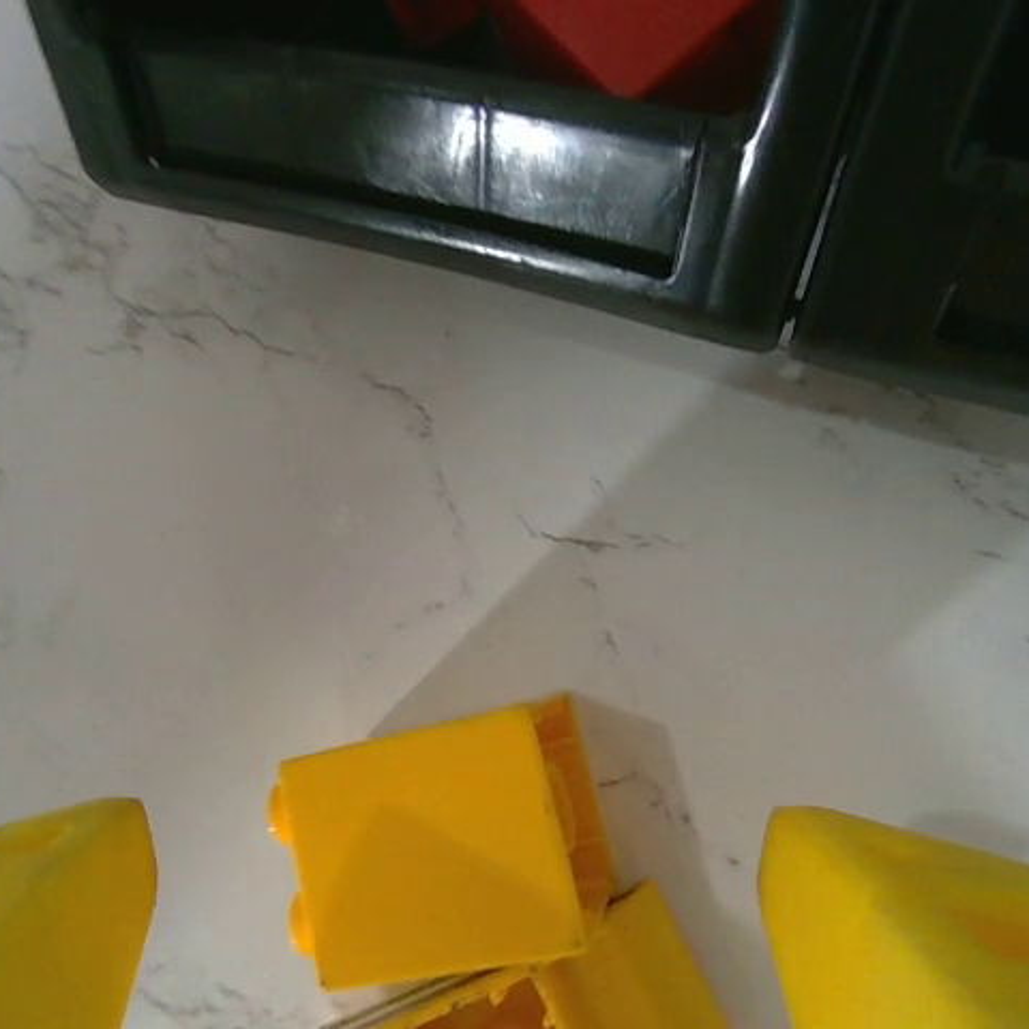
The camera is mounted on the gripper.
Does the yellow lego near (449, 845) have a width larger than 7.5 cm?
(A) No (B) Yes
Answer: (A)
